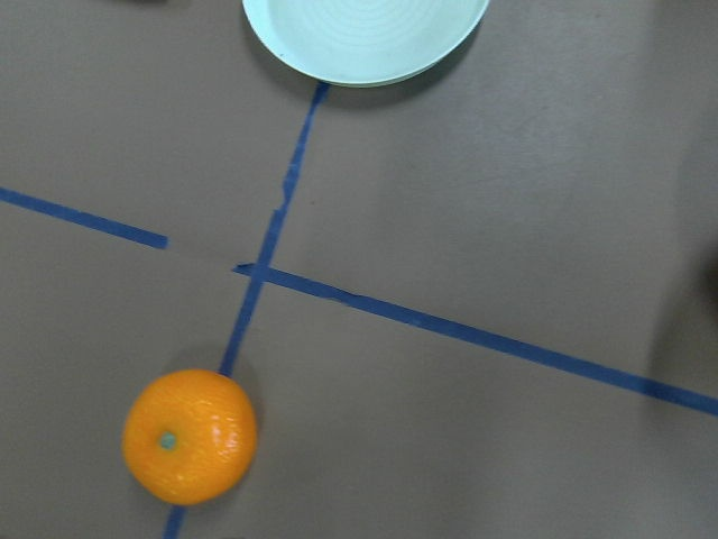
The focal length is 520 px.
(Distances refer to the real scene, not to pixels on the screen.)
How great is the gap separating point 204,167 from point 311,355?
0.515ft

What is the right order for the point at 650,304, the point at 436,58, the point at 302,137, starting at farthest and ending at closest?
the point at 302,137, the point at 436,58, the point at 650,304

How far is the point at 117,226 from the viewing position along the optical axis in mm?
376

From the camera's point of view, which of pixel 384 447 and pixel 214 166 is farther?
pixel 214 166

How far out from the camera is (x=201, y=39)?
39.8 cm

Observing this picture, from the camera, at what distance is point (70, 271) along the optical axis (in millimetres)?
374

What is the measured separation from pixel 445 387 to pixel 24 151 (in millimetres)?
360

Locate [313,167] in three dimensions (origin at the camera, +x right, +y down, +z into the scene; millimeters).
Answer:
(-33, -71, 367)

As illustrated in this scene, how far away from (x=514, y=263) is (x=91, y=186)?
0.308m

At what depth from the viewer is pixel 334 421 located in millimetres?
333

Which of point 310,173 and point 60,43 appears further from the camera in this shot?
point 60,43

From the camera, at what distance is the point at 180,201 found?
0.374 metres

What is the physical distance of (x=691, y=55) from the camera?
13.81 inches

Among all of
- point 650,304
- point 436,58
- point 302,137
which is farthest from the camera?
point 302,137

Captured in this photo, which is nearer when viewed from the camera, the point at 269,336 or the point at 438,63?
the point at 269,336

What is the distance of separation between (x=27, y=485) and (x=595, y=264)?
40.3 centimetres

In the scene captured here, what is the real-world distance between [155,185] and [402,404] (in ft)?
0.769

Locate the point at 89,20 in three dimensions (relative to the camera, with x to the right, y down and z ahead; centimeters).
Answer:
(-21.7, -19.7, 41.3)

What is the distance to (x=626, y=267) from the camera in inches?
12.97

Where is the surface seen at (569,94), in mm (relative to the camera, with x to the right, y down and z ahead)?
(143, -118, 355)

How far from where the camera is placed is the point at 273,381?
0.342 m

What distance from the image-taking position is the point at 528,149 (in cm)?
35.1

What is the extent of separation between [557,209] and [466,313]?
9.2 centimetres
